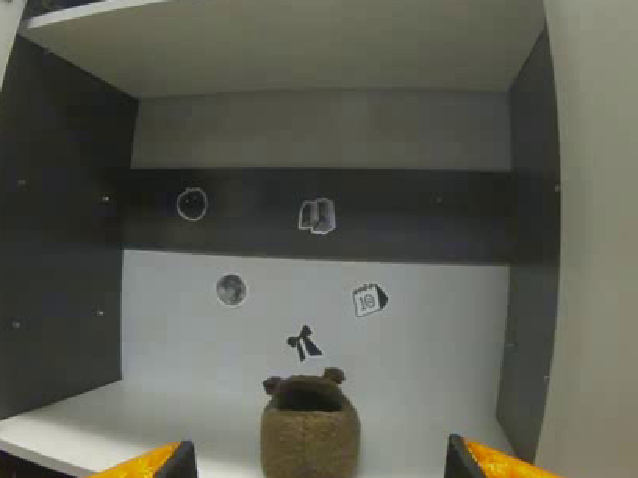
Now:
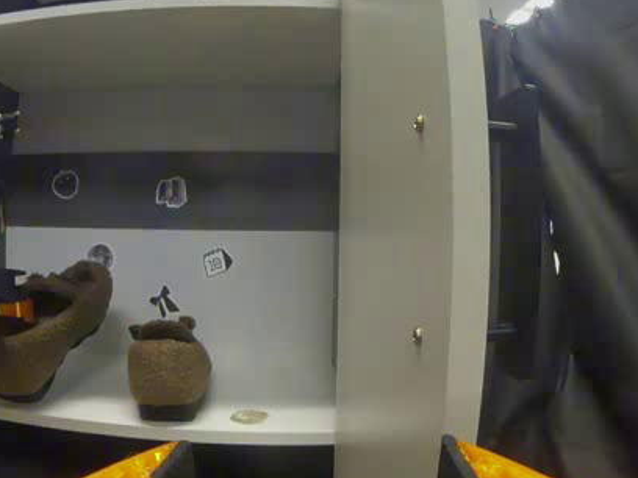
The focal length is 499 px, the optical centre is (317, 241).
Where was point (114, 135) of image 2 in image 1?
[250, 147]
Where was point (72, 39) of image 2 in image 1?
[194, 30]
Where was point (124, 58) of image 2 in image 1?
[259, 55]
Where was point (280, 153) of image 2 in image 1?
[449, 172]
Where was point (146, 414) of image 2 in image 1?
out of view
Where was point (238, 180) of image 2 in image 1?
[398, 202]
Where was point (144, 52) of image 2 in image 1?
[284, 46]
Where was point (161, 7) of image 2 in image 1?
out of view
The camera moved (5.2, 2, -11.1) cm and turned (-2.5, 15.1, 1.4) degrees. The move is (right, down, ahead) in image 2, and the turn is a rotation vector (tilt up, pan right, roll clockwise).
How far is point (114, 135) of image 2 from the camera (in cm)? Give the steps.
Same point in image 1: (250, 147)
Lens distortion: too large to triangulate
Depth ≈ 70.1 cm
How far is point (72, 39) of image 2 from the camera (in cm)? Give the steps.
Same point in image 1: (194, 30)
Lens distortion: too large to triangulate
Depth ≈ 50.1 cm
